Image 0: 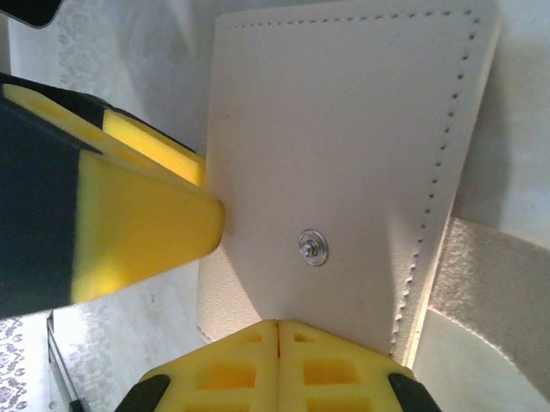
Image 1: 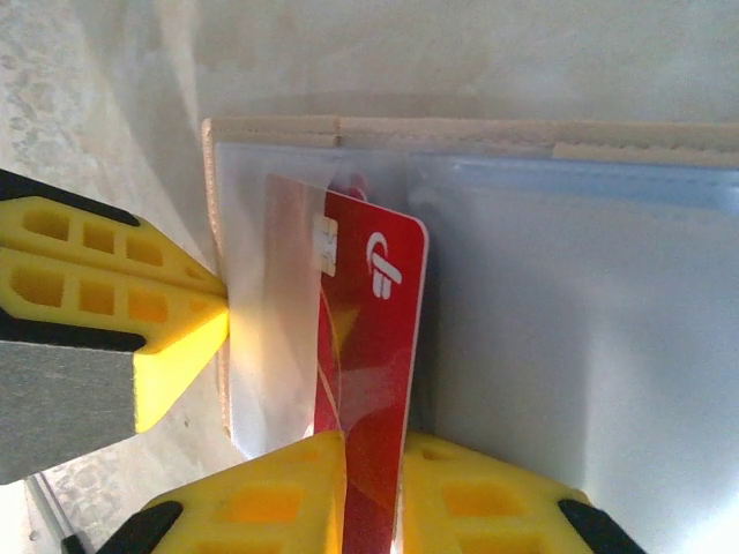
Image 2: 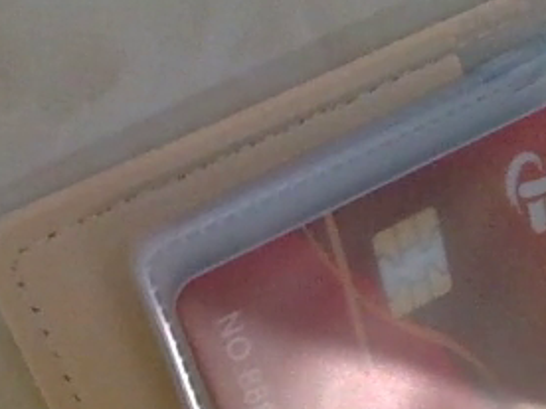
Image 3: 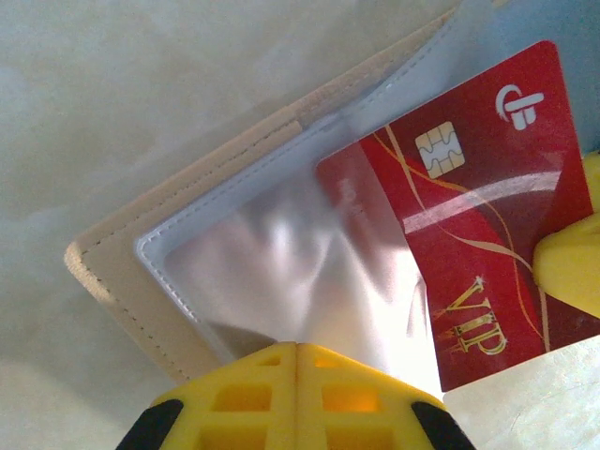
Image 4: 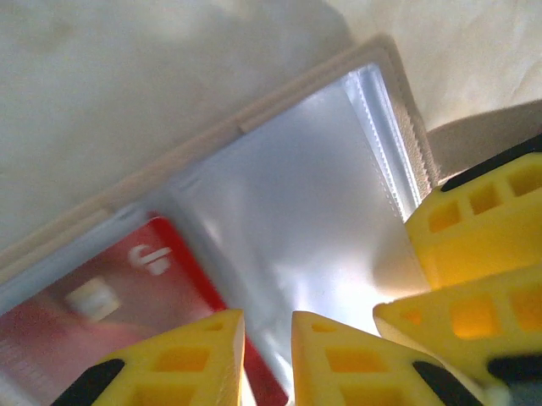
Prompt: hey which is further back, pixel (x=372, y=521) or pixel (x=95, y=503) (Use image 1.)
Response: Pixel (x=95, y=503).

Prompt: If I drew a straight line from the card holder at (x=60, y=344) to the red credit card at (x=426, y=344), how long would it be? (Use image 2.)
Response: 0.043 m.

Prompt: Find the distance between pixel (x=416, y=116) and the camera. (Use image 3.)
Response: 0.078 m.

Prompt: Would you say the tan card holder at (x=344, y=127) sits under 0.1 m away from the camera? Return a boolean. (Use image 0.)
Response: True

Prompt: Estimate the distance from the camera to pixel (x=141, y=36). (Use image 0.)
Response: 0.199 m.

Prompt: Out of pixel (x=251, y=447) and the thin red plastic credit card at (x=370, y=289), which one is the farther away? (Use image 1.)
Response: Pixel (x=251, y=447).

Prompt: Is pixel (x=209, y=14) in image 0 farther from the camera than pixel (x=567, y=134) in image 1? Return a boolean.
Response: True

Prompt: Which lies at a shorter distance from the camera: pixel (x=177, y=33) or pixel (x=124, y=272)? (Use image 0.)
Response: Pixel (x=124, y=272).

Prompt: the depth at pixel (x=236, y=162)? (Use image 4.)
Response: 0.097 m.

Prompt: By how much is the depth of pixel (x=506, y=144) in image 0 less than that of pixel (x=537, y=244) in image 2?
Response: 0.032 m.

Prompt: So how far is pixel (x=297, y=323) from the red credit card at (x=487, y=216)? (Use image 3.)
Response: 0.054 m.

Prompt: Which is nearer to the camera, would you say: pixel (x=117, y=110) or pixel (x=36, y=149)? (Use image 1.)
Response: Pixel (x=117, y=110).

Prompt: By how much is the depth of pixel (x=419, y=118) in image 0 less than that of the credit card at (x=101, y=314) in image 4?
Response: 0.032 m.

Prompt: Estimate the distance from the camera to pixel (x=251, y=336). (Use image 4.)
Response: 0.114 m.

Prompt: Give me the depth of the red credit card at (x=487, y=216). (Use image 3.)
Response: 0.089 m.

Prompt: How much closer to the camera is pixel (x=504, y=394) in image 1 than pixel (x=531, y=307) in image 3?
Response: 0.022 m.

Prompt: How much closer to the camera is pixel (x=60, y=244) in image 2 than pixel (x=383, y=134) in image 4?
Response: 0.033 m.

